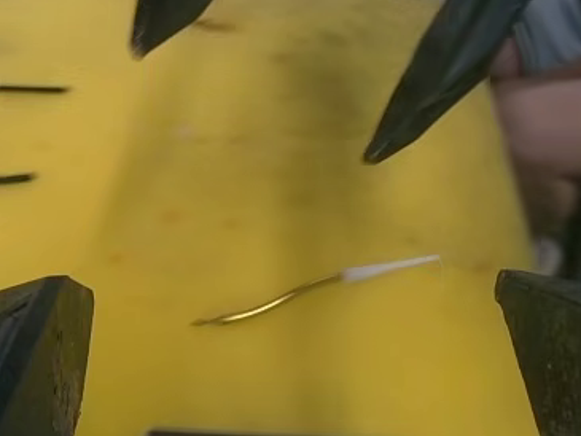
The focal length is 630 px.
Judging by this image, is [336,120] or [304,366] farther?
[336,120]

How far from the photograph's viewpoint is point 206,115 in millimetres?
304

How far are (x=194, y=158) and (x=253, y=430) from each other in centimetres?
13.2

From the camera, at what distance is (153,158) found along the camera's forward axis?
0.900 ft

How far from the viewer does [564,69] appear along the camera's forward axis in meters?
1.085

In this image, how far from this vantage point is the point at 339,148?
29.8 cm

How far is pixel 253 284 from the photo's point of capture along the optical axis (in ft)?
0.752

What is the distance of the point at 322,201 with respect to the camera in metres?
0.269

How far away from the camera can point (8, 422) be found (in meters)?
0.059

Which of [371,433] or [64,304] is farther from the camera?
[371,433]

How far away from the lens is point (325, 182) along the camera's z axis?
27.8cm

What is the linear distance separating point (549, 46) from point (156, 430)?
1.123m

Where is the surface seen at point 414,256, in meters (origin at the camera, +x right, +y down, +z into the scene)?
(0.049, 0.016, 0.252)

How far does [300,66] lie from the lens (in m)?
0.349

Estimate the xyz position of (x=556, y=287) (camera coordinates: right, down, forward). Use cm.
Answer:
(3.7, 1.0, 8.9)

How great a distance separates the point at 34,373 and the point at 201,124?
0.785ft

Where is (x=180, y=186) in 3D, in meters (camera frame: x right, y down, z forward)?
(-0.047, -0.013, 0.263)

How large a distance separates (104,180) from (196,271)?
64 millimetres

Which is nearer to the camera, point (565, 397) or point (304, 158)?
point (565, 397)

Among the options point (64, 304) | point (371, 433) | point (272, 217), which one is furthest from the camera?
point (272, 217)

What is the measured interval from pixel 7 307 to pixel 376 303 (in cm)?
17.1

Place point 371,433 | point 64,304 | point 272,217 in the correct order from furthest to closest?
point 272,217 → point 371,433 → point 64,304

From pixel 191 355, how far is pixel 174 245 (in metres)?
0.051
